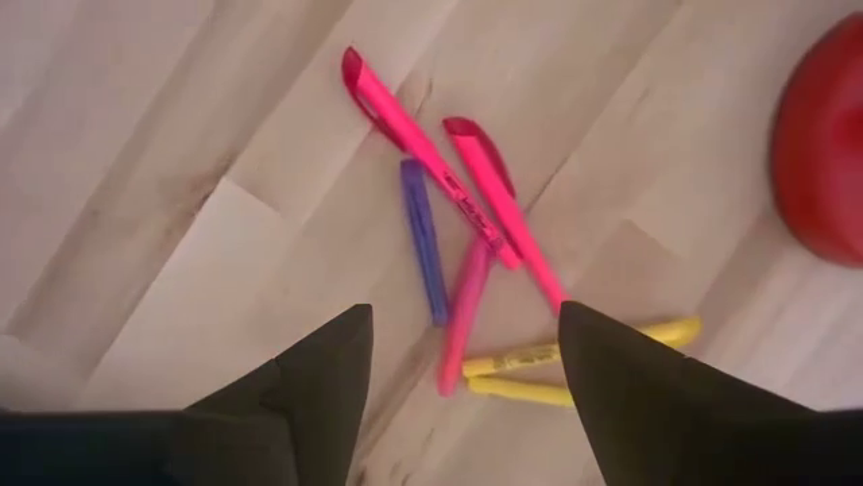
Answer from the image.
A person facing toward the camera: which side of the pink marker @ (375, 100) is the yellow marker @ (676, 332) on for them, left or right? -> left
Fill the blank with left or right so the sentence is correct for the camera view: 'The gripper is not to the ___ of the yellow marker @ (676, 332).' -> right
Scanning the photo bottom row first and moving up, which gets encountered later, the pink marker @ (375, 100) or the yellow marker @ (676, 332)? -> the pink marker
